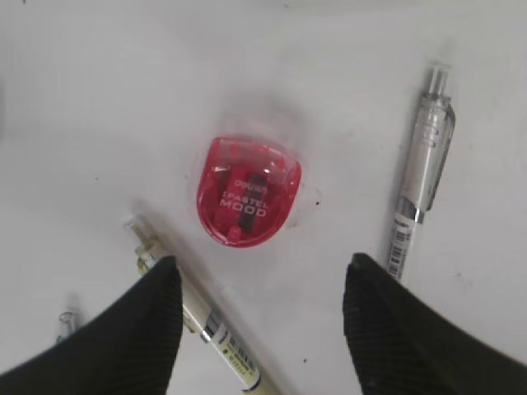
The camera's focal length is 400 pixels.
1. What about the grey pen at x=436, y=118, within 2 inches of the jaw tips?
No
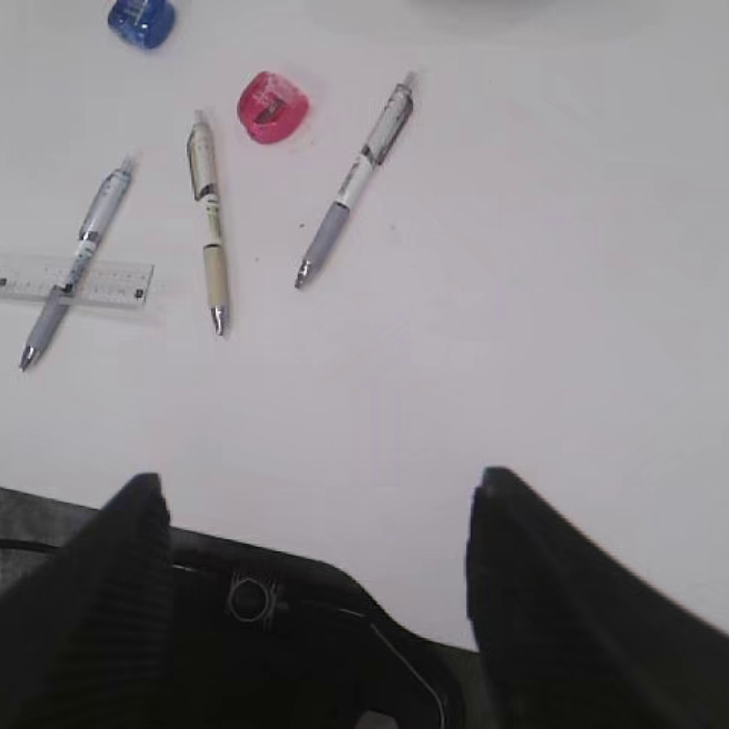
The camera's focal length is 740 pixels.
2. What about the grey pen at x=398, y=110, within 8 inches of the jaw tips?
No
